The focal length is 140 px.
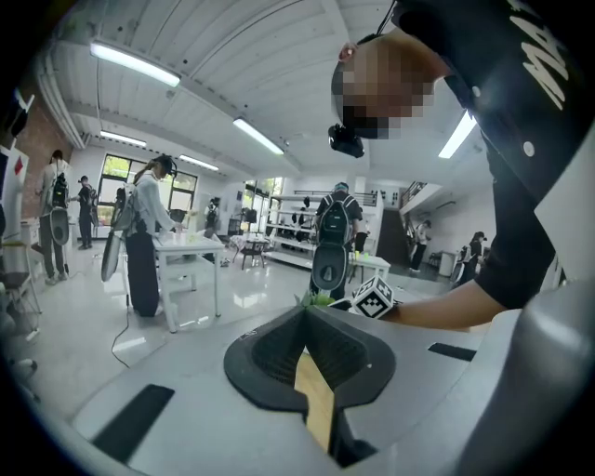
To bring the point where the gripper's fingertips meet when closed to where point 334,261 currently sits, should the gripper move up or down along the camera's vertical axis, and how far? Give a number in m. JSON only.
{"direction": "down", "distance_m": 0.196}

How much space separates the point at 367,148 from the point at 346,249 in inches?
81.56

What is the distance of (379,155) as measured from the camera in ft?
8.49

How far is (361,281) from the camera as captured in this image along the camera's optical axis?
2.96 metres

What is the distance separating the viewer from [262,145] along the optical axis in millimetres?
2900

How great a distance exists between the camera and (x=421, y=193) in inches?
143.59

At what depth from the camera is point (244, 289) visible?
6.629ft

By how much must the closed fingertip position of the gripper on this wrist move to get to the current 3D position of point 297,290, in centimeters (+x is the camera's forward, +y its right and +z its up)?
(219.3, -6.5, -85.8)

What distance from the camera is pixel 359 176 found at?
3.29 meters

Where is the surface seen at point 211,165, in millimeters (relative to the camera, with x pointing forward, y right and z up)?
(3494, -2663, 2117)

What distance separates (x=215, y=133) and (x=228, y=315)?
11.330 feet

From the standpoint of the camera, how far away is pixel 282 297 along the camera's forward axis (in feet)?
6.61

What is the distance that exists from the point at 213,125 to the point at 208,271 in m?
2.88

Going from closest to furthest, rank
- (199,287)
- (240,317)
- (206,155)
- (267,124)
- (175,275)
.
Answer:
(175,275) → (240,317) → (199,287) → (267,124) → (206,155)

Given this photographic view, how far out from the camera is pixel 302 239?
145.03 inches

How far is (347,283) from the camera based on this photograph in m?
2.82

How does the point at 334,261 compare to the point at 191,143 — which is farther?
the point at 191,143

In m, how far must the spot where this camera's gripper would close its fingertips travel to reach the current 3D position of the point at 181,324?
1.66

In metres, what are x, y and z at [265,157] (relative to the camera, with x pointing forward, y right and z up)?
(3.489, -0.983, 2.184)

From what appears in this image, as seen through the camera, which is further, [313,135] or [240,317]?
[313,135]

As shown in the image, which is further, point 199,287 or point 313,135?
point 313,135

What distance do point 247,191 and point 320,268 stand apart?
513.2 centimetres

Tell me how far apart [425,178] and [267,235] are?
14.688ft

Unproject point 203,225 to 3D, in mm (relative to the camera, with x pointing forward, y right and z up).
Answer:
(4790, -3799, 454)

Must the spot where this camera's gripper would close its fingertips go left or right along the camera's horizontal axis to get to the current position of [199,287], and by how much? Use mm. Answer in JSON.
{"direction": "left", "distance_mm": 1485}

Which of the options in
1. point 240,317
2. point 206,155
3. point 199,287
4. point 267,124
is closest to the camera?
point 240,317

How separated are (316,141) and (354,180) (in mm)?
1381
